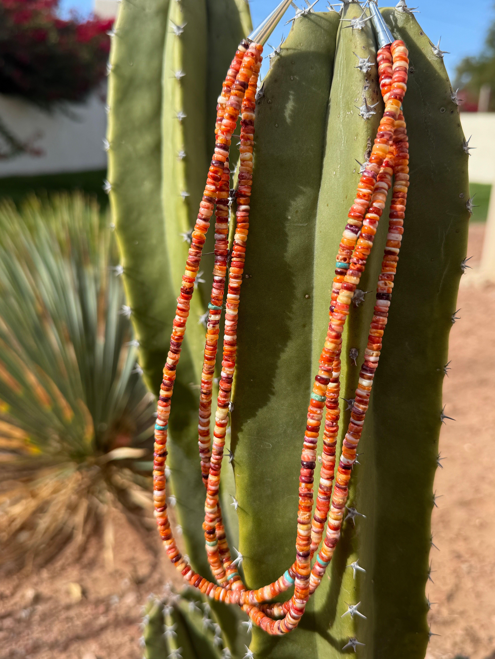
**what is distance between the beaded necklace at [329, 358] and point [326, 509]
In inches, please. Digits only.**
2.3

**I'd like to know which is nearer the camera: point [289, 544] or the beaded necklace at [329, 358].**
beaded necklace at [329, 358]

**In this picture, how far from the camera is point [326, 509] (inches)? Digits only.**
11.4

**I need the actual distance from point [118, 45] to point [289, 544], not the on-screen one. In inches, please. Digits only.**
9.1

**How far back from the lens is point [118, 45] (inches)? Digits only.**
13.6

